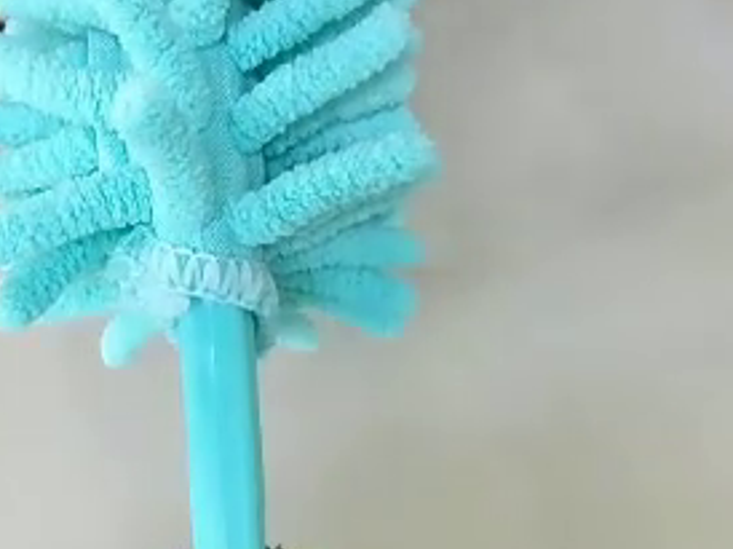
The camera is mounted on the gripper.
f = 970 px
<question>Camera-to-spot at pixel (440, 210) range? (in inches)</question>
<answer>9.7 in</answer>
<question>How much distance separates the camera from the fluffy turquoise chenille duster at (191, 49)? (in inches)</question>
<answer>4.6 in</answer>
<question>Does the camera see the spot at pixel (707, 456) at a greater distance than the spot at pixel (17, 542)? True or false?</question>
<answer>false</answer>
